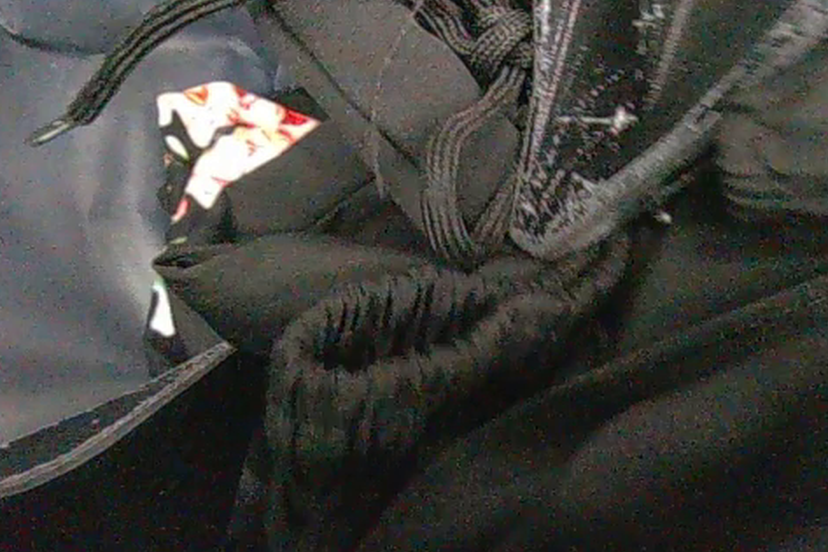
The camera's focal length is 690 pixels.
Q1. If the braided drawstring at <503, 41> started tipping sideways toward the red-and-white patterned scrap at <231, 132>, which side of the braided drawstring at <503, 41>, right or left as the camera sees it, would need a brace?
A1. left

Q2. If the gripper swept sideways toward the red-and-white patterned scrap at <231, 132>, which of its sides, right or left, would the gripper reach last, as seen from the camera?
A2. left

